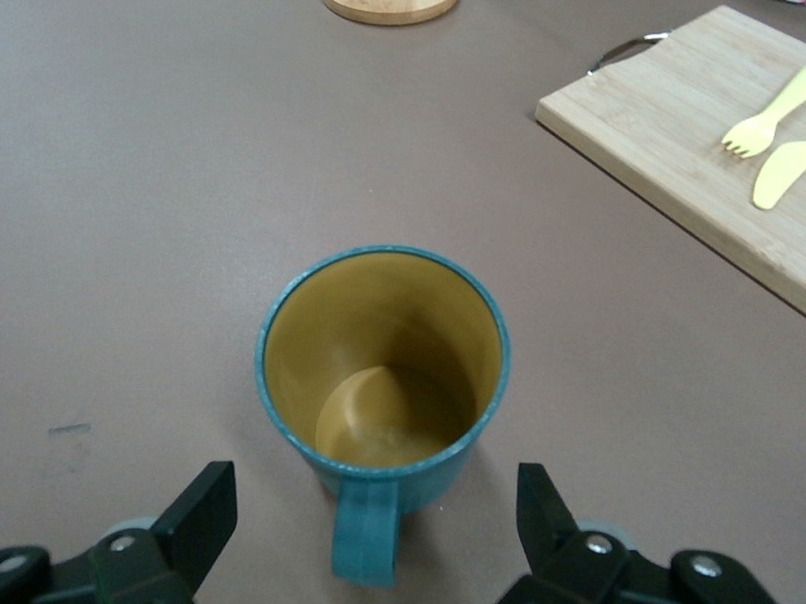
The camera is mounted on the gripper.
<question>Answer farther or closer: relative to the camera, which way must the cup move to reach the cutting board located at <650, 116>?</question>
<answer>farther</answer>
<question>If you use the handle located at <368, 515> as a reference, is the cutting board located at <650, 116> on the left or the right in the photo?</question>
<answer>right</answer>
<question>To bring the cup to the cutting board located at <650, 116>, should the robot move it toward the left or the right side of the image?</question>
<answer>right</answer>
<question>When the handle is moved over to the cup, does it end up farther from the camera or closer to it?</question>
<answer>farther</answer>
